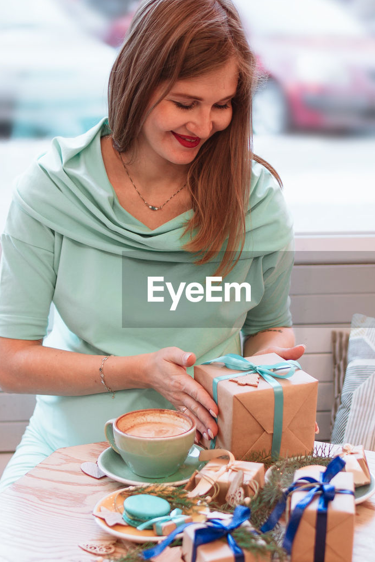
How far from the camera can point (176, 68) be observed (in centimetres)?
128

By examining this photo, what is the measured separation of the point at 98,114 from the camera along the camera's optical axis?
2.02 metres

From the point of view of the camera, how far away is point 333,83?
209 centimetres

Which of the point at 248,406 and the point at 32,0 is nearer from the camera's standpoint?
the point at 248,406

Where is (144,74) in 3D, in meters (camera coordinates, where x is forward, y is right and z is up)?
(1.32, -0.08, 0.39)

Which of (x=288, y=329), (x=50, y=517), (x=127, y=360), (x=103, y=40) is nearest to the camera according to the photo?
(x=50, y=517)

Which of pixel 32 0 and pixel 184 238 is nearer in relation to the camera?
pixel 184 238

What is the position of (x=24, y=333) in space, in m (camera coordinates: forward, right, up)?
(1.40, -0.33, -0.10)

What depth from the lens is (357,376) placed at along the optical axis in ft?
6.06

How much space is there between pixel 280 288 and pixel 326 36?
856mm

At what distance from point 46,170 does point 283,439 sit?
0.76 metres

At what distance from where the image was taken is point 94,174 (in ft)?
4.84

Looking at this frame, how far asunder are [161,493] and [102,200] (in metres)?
0.67

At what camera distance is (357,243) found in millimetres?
1965

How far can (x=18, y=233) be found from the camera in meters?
1.42

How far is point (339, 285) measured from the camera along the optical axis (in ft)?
6.49

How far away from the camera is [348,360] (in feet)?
6.33

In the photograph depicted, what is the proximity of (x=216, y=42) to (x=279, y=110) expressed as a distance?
833 millimetres

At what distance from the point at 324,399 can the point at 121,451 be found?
1.12 meters

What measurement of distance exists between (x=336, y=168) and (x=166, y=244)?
920 millimetres

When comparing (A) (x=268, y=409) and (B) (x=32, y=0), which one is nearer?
(A) (x=268, y=409)

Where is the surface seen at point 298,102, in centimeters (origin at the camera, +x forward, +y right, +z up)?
(209, 33, 53)

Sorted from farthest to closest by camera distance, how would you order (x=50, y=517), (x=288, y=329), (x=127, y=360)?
(x=288, y=329) > (x=127, y=360) > (x=50, y=517)
